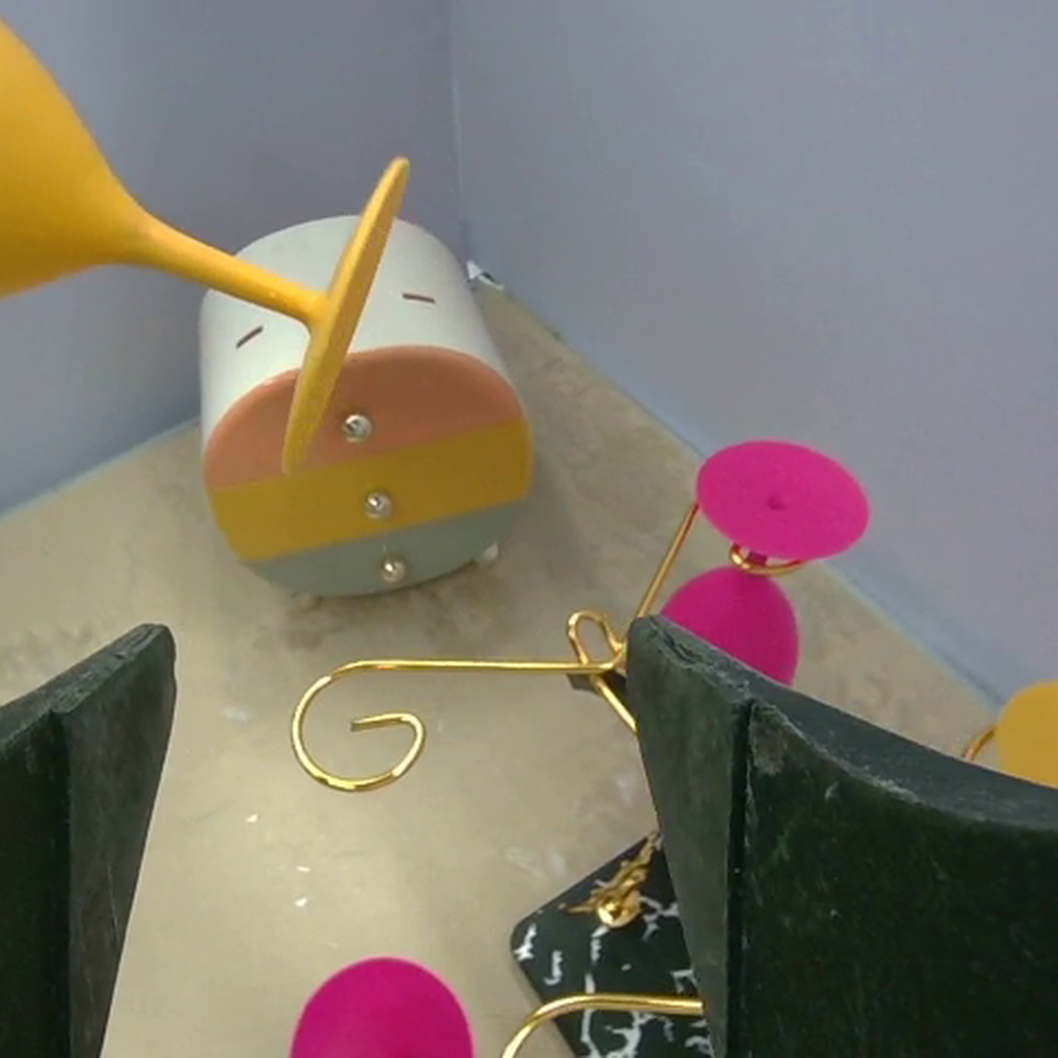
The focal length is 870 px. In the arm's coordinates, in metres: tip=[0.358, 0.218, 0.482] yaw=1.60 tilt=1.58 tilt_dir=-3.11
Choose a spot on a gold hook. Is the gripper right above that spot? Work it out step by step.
Gold hook: pixel (591, 1001)
Going straight down, the gripper lands: below the picture
Error right in the picture ≈ 0.049 m
Error up in the picture ≈ 0.027 m
Picture right, in the arm's axes = (cos(yaw), sin(yaw)) = (cos(1.60), sin(1.60)) = (-0.029, 1.000)
Picture up, in the arm's axes = (-sin(yaw), cos(yaw)) = (-1.000, -0.029)
Move = error right × picture right + error up × picture up = 0.049 × (-0.029, 1.000) + 0.027 × (-1.000, -0.029) = (-0.028, 0.048) m
Target = tip + move = (0.358, 0.218) + (-0.028, 0.048) = (0.330, 0.266) m
Distance to move = √((-0.028)² + 0.048²) = 0.056 m
Lined up (within 0.02 m)? 0.056 ≥ 0.02, so no
